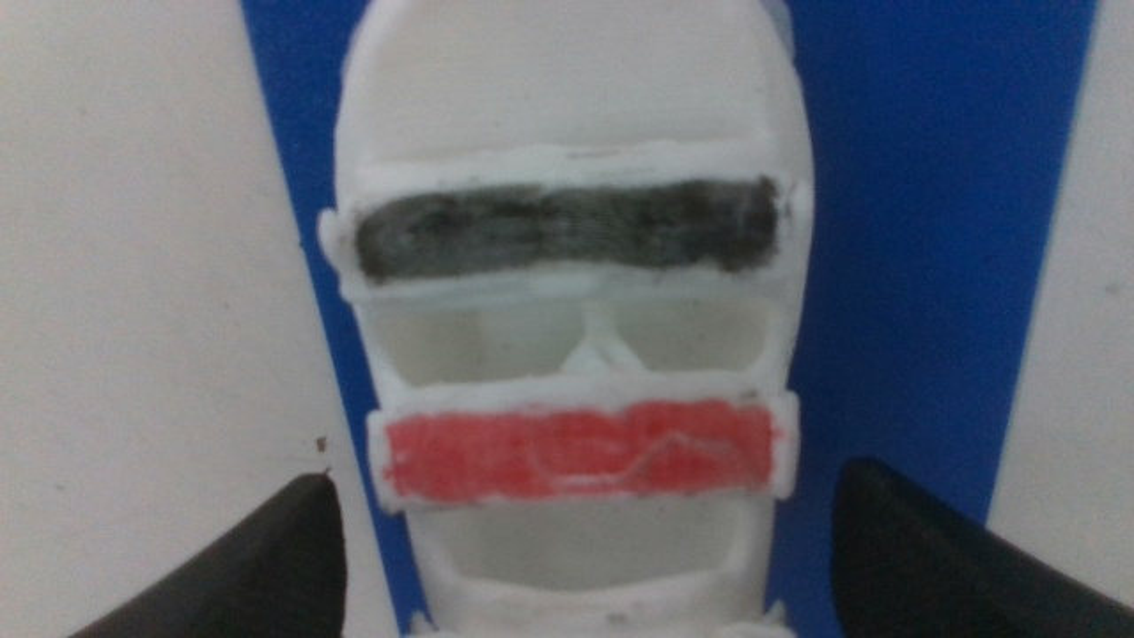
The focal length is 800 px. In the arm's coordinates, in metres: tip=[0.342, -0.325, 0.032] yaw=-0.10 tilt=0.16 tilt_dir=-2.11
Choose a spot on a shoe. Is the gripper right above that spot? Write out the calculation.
Shoe: at (567, 231)
Where the gripper would land: (603, 429)
Offset right in the image ~ -0.002 m
Offset up in the image ~ 0.050 m
Image right, in the arm's axes = (cos(yaw), sin(yaw)) = (cos(-0.10), sin(-0.10)) = (0.995, -0.100)
Image up, in the arm's axes = (-sin(yaw), cos(yaw)) = (0.100, 0.995)
Move = offset right * image right + offset up * image up = -0.002 * (0.995, -0.100) + 0.050 * (0.100, 0.995) = (0.003, 0.050) m
Target = tip + move = (0.342, -0.325) + (0.003, 0.050) = (0.345, -0.275) m
Distance to move = sqrt(0.003**2 + 0.050**2) = 0.050 m
Lined up (within 0.02 m)? 0.050 >= 0.02, so no
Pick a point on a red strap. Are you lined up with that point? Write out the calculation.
Red strap: at (585, 479)
Where the gripper would land: (603, 429)
Offset right in the image ~ 0.000 m
Offset up in the image ~ 0.023 m, after correcting for the viewing angle (in raw pixels, the point is below the landing spot)
Image right, in the arm's axes = (cos(yaw), sin(yaw)) = (cos(-0.10), sin(-0.10)) = (0.995, -0.100)
Image up, in the arm's axes = (-sin(yaw), cos(yaw)) = (0.100, 0.995)
Move = offset right * image right + offset up * image up = 0.000 * (0.995, -0.100) + 0.023 * (0.100, 0.995) = (0.002, 0.023) m
Target = tip + move = (0.342, -0.325) + (0.002, 0.023) = (0.344, -0.302) m
Distance to move = sqrt(0.002**2 + 0.023**2) = 0.023 m
Lined up (within 0.02 m)? 0.023 >= 0.02, so no
